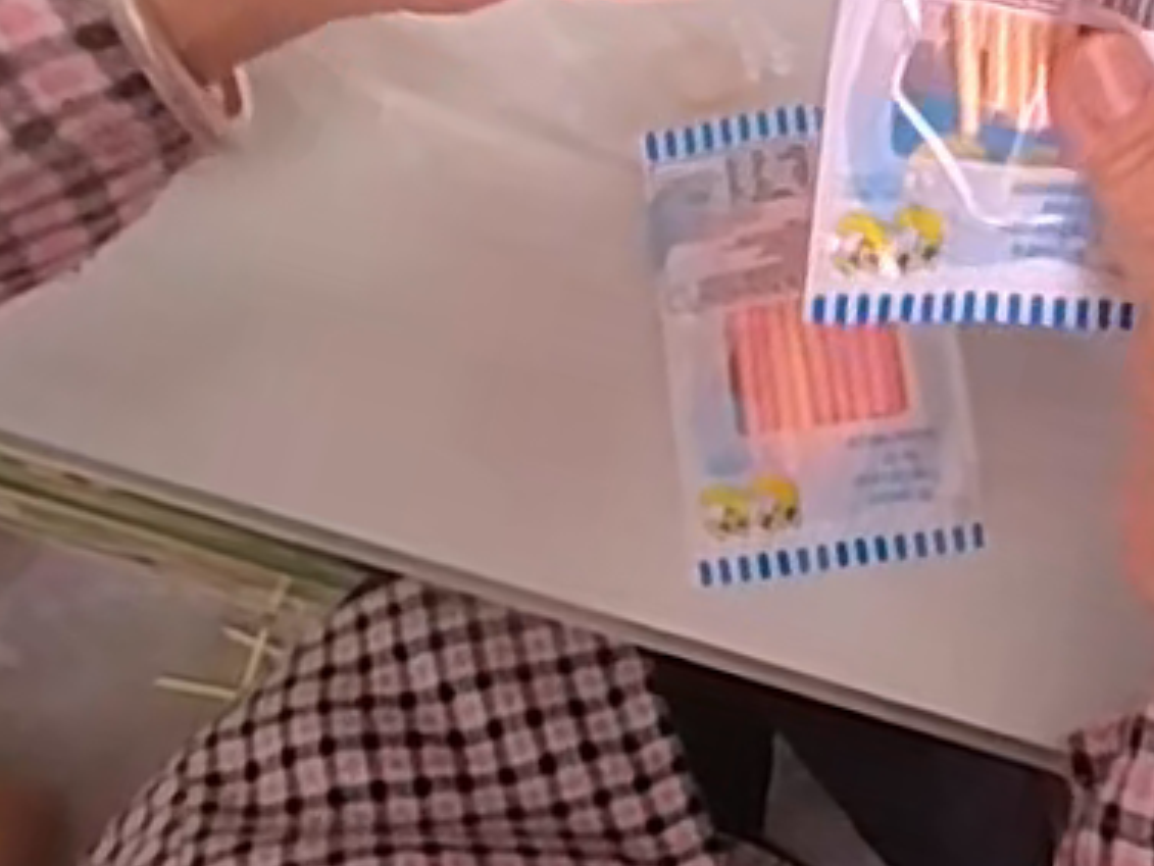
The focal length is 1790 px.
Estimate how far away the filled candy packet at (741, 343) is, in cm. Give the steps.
Endpoints: (772, 105), (838, 573)
Physical size ≈ 10.7 cm
Size in pixels = √((838 - 772)² + (573 - 105)²) = 473 px
Distance = focal length · physical size / size in pixels = 1790 · 10.7 / 473 = 40.5 cm
